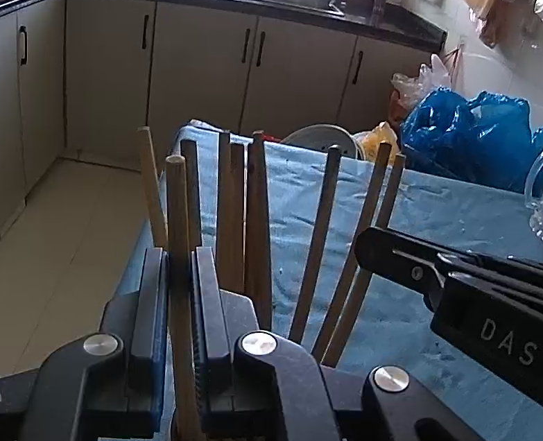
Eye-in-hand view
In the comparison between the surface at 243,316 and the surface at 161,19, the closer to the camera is the surface at 243,316.
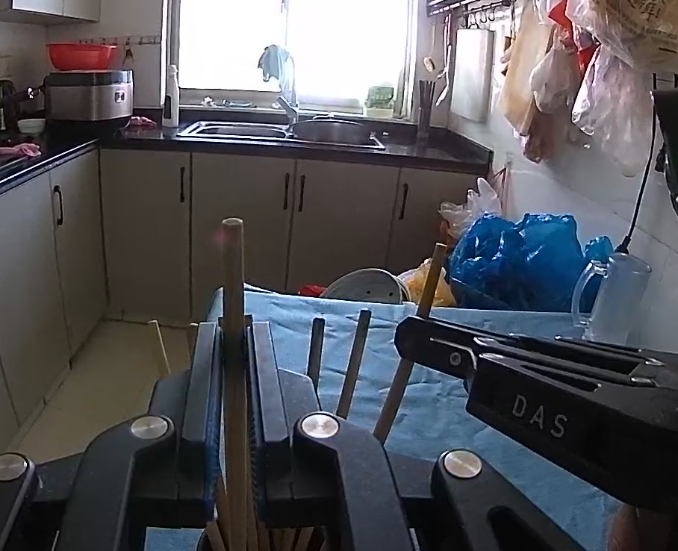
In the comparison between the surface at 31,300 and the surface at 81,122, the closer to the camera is the surface at 31,300.
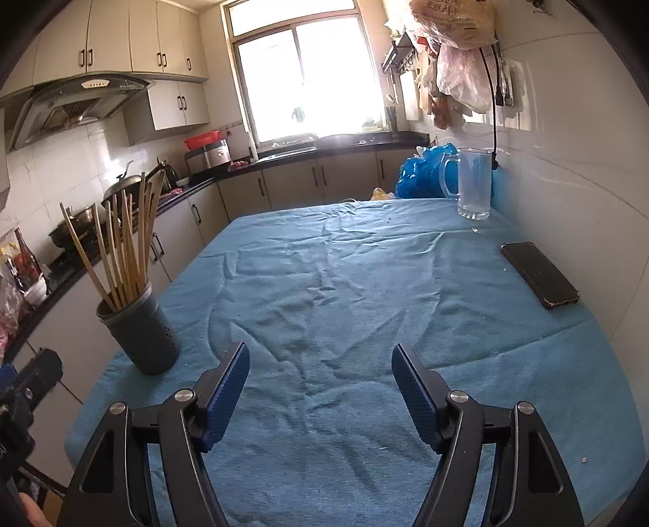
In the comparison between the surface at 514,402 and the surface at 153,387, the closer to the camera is the surface at 514,402.
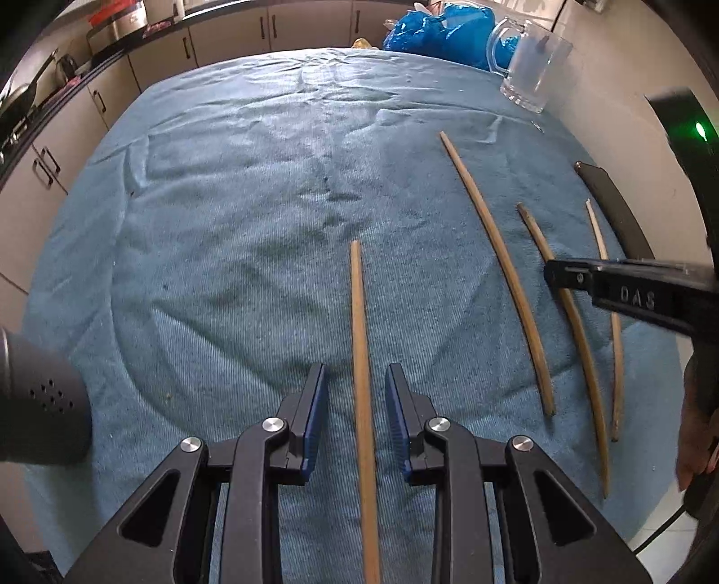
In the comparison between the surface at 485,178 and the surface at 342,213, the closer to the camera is the surface at 342,213.
